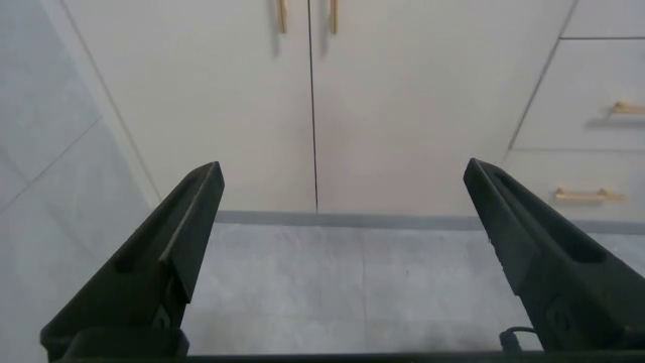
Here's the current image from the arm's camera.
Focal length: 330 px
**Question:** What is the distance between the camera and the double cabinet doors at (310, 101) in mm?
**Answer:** 649 millimetres.

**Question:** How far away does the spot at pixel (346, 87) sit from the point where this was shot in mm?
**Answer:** 625 millimetres.

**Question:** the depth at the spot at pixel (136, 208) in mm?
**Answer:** 817 millimetres.

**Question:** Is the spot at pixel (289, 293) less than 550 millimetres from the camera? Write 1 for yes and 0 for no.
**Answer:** 0

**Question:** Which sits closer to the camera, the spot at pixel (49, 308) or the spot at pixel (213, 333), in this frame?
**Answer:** The spot at pixel (49, 308).

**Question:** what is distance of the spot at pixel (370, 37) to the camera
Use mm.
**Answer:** 558 millimetres.

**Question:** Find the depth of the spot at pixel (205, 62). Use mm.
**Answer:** 598 millimetres.

